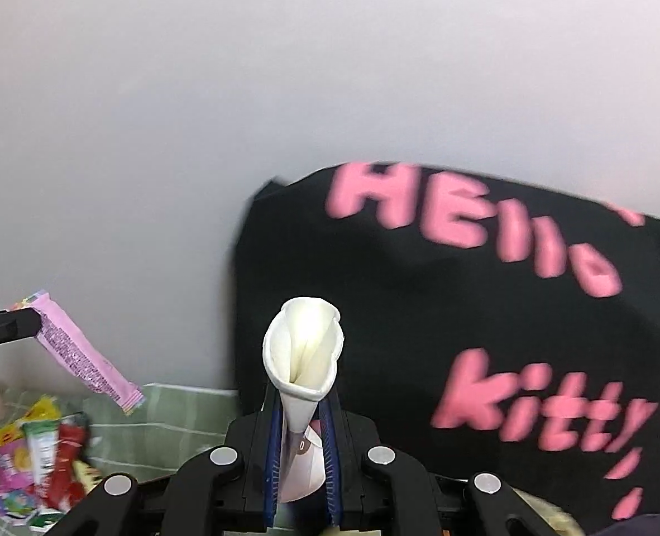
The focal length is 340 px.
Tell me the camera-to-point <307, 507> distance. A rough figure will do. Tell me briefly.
Depth: 10 in.
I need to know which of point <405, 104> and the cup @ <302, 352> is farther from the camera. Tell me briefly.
Probably point <405, 104>.
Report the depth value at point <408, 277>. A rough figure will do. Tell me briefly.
It's 9 in away.
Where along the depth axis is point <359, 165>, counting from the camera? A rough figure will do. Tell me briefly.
About 10 in from the camera.
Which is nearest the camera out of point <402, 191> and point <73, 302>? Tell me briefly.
The closer one is point <402, 191>.
